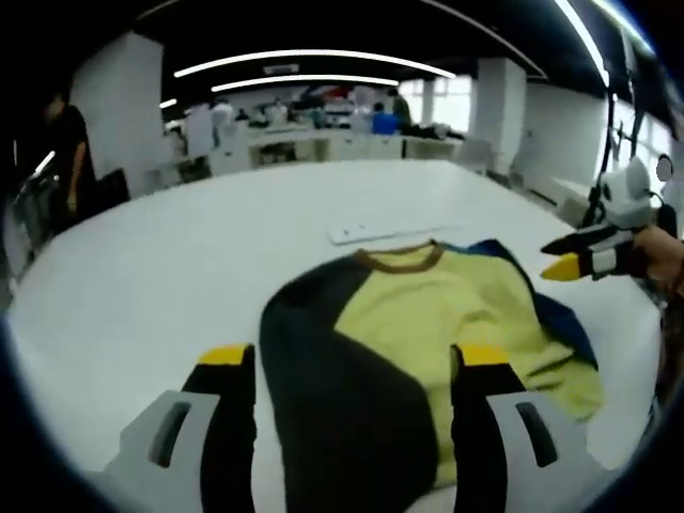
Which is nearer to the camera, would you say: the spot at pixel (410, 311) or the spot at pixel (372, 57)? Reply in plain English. Comparing how far the spot at pixel (410, 311) and the spot at pixel (372, 57) are from the camera, the nearer is the spot at pixel (410, 311).
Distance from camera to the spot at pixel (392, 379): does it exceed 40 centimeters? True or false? False
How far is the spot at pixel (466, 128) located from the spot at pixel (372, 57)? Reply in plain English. Between the spot at pixel (466, 128) and the spot at pixel (372, 57), the distance is 266.2 centimeters.
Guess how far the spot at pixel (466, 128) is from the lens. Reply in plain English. The spot at pixel (466, 128) sits 389.9 centimeters from the camera.
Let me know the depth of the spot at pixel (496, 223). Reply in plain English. Along the camera's viewing axis, the spot at pixel (496, 223) is 44.1 centimeters out.
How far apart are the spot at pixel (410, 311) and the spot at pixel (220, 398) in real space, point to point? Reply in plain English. Going straight from the spot at pixel (410, 311) to the spot at pixel (220, 398) covers 20.8 centimeters.
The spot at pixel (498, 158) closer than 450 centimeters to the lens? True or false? True
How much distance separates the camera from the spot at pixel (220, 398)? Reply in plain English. Relative to the camera, the spot at pixel (220, 398) sits at a depth of 5.9 centimeters.
